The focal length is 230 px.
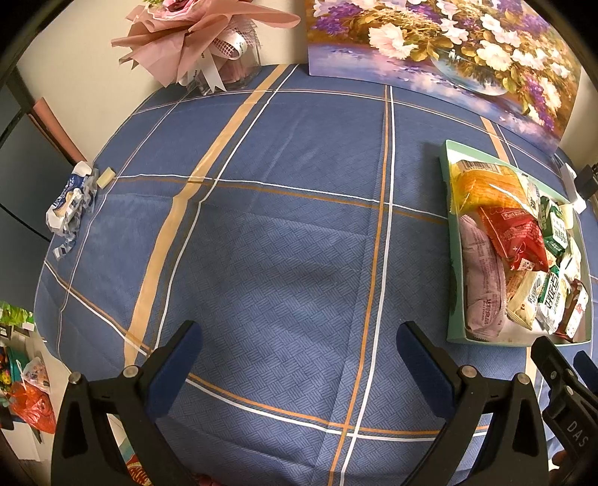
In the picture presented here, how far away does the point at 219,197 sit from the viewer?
24.3 cm

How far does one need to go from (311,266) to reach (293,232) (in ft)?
0.125

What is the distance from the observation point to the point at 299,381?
0.164 metres

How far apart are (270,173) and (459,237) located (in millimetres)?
207

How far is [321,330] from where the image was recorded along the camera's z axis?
0.586 feet

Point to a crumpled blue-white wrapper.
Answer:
(69, 203)

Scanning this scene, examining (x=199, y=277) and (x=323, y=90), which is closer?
(x=199, y=277)

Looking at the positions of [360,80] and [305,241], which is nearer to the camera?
[305,241]

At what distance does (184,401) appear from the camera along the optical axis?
6.41 inches

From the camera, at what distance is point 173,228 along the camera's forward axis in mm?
234

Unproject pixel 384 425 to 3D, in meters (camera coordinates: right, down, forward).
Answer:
(0.071, 0.138, 0.140)

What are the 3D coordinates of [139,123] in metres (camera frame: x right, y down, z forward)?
(-0.371, -0.310, 0.374)

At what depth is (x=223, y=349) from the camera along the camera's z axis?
180 millimetres

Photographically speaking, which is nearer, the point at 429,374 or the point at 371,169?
the point at 429,374

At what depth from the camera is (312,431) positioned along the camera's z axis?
14.6 centimetres

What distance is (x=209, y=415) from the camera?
157 millimetres

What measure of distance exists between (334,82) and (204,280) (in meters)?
0.391

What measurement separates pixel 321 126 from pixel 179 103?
1.134ft
